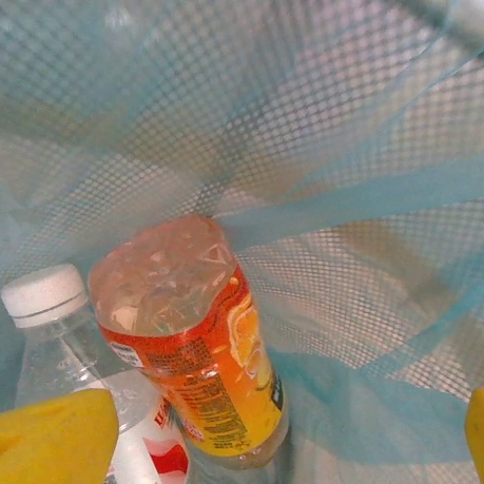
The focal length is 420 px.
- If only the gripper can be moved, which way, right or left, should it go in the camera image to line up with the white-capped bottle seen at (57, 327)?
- Left.
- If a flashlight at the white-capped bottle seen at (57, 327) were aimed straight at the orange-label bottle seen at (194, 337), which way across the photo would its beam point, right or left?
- Right.
